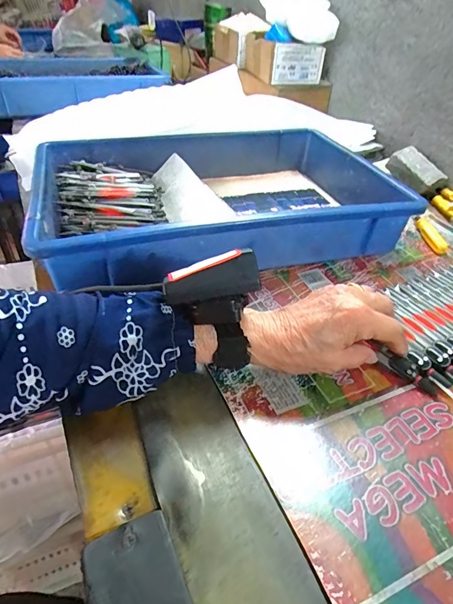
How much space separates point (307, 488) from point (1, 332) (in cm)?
22.4

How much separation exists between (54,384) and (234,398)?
0.13 meters

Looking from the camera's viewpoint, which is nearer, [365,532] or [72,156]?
[365,532]

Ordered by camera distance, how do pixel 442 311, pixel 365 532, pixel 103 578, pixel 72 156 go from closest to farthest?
pixel 103 578
pixel 365 532
pixel 442 311
pixel 72 156

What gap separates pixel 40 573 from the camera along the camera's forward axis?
0.42m

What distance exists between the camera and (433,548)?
0.759 feet

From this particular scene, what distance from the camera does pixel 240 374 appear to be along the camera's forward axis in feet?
1.07

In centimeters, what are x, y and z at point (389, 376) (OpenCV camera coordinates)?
(14.1, 6.5, 33.1)

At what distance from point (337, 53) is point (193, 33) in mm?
461

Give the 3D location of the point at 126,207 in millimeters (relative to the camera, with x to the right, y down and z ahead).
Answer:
(-117, -111, 448)

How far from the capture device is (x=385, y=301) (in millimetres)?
316

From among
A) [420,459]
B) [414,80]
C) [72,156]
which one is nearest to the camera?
[420,459]

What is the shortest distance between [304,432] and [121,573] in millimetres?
150

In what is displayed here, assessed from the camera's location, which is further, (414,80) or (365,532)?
(414,80)

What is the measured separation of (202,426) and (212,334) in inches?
2.73

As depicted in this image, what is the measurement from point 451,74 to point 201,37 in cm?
70.2

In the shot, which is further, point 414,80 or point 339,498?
point 414,80

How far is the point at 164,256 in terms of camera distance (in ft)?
1.27

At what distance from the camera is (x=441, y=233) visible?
0.51 metres

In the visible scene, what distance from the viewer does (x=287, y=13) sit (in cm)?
73.9

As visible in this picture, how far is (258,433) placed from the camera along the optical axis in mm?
284

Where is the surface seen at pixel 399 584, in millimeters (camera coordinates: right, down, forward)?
(98, 160, 216)

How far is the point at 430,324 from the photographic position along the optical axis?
371 millimetres
